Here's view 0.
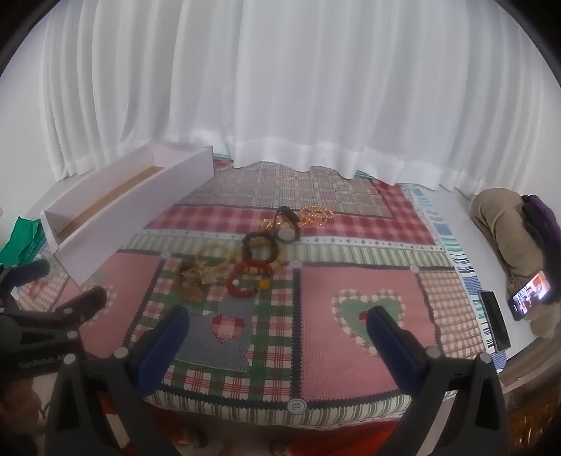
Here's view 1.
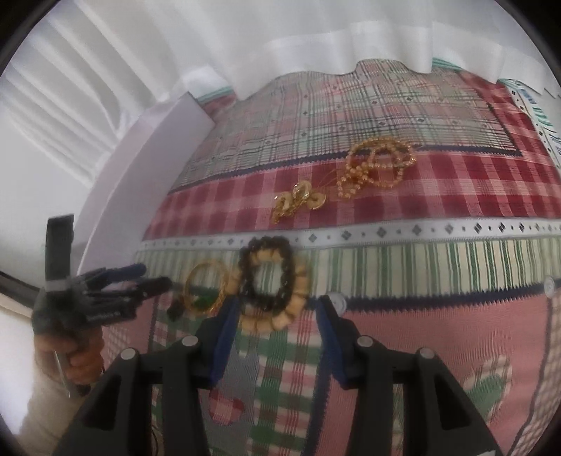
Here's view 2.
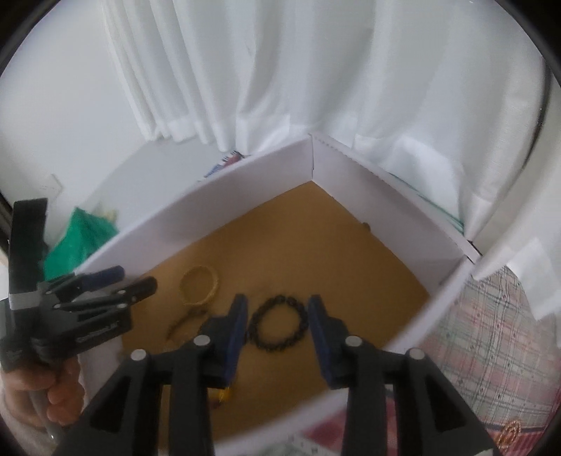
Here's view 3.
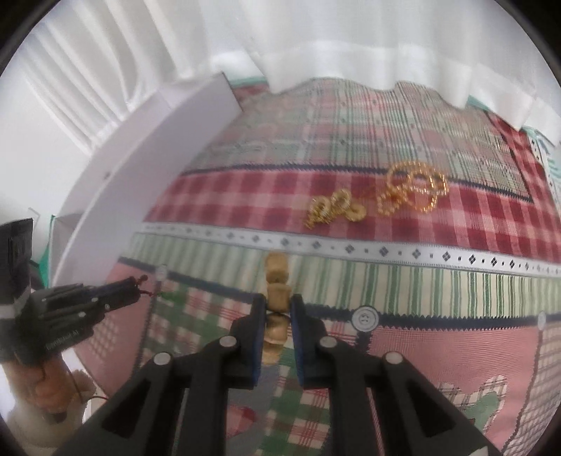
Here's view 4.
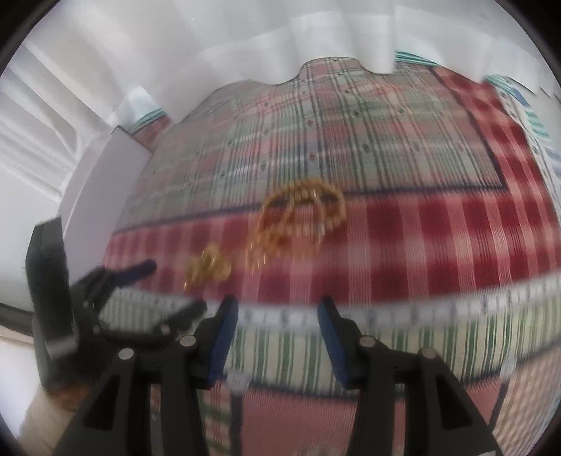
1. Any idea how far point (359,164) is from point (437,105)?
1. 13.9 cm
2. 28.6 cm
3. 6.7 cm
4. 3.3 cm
1
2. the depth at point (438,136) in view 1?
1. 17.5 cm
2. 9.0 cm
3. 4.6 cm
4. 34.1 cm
1
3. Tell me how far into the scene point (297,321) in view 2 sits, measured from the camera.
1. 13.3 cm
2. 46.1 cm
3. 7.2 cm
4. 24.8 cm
4
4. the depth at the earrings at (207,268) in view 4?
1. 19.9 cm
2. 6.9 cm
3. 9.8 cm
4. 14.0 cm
1
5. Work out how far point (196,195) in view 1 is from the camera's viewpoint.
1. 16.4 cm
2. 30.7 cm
2
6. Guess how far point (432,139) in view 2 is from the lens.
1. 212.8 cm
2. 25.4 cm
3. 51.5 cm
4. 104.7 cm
2
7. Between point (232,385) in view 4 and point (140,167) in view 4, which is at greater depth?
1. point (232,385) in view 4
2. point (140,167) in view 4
2
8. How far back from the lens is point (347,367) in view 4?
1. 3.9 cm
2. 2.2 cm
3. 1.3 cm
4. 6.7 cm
4
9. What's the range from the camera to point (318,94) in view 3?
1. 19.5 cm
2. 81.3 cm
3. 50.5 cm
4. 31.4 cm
4
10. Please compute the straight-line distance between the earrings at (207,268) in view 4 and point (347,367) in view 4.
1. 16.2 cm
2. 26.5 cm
1
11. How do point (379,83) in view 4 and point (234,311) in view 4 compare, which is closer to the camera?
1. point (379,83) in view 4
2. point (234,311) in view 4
2
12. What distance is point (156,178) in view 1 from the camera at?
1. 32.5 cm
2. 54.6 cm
1
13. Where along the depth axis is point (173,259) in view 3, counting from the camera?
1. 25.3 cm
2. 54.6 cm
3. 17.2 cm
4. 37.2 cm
1
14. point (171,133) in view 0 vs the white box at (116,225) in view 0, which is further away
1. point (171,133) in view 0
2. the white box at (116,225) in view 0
1
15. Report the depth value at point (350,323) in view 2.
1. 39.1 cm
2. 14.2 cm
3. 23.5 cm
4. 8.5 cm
3
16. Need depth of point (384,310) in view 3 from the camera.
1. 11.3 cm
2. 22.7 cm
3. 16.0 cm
3
